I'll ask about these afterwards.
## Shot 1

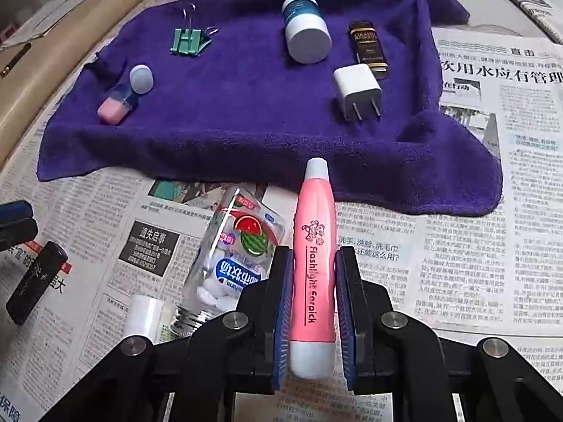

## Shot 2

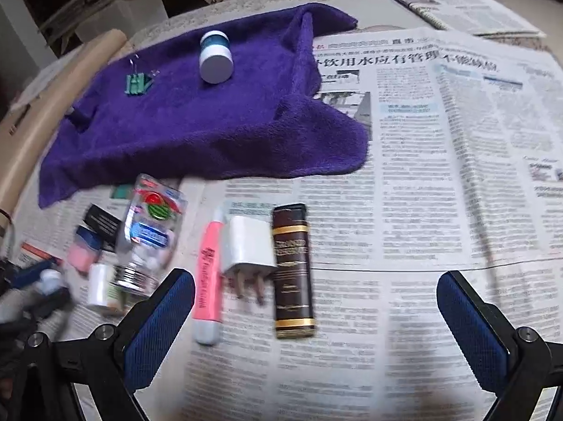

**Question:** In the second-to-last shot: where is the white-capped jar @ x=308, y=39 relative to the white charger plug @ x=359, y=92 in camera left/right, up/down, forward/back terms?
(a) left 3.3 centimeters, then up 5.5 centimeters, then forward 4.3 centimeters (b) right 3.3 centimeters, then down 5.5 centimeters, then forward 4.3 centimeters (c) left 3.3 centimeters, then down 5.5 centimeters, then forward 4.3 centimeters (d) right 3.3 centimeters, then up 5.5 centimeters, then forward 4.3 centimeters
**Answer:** a

